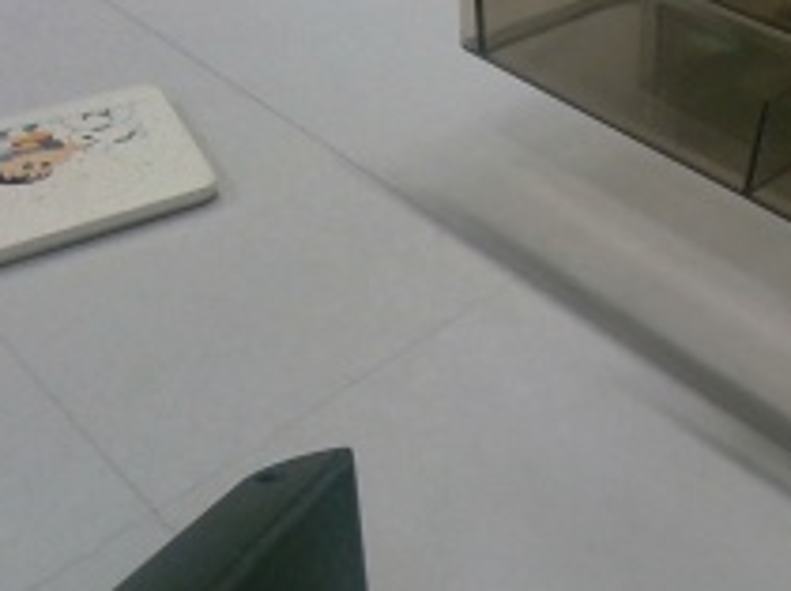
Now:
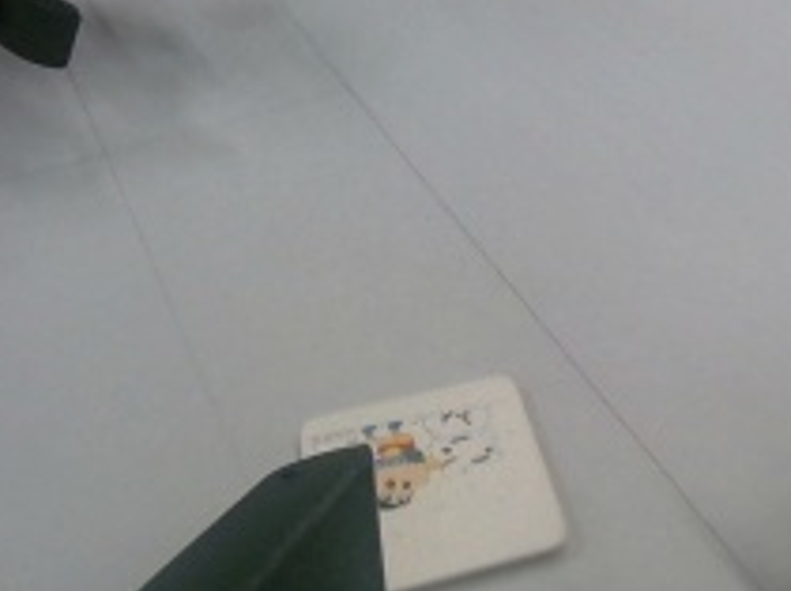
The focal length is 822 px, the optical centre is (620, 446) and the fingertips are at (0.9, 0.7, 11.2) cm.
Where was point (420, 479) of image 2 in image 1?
[60, 158]
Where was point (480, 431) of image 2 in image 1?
[123, 121]
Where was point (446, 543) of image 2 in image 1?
[91, 198]
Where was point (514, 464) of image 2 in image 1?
[159, 138]
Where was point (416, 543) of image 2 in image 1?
[57, 201]
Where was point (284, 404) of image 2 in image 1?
out of view
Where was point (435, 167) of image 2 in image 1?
out of view
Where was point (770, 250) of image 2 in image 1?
out of view
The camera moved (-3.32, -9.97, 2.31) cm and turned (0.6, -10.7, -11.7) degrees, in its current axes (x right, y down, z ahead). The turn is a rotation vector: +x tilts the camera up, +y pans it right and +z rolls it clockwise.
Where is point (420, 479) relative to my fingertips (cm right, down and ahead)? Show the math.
Match in image 1: (60, 158)
Lens distortion: small
With the camera's turn undone = (60, 158) rotated by (-0.6, 10.7, 11.7) degrees = (322, 111)
Shift in y = 111 - 479 = -368 px
Pixels from centre = 111 - 446 = -335 px
Depth = (focal length · move down - pixels from centre · move ahead) / shift = (822 · (-9.97) - (-335) · 2.31) / (-368) = (-8195.34 - (-773.85)) / (-368) = -7421.49 / (-368) = 20.2 cm
Right of the camera = (x - centre x) · depth / focal length = (420 - 620) · 20.2 / 822 = -4.9 cm
Down from the camera = (y - centre y) · depth / focal length = (479 - 446) · 20.2 / 822 = 0.8 cm
Offset = (right, down, depth) - fingertips = (-4.9, 0.8, 20.2) - (0.9, 0.7, 11.2) = (-5.8, 0.1, 9.0) cm
Between the fingers? no
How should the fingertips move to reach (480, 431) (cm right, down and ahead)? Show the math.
Match in image 1: (123, 121)
Lens distortion: small
With the camera's turn undone = (123, 121) rotated by (-0.6, 10.7, 11.7) degrees = (380, 85)
Shift in y = 85 - 431 = -346 px
Pixels from centre = 85 - 446 = -361 px
Depth = (focal length · move down - pixels from centre · move ahead) / shift = (822 · (-9.97) - (-361) · 2.31) / (-346) = (-8195.34 - (-833.91)) / (-346) = -7361.43 / (-346) = 21.3 cm
Right of the camera = (x - centre x) · depth / focal length = (480 - 620) · 21.3 / 822 = -3.6 cm
Down from the camera = (y - centre y) · depth / focal length = (431 - 446) · 21.3 / 822 = -0.4 cm
Offset = (right, down, depth) - fingertips = (-3.6, -0.4, 21.3) - (0.9, 0.7, 11.2) = (-4.5, -1.1, 10.1) cm
Between the fingers? no
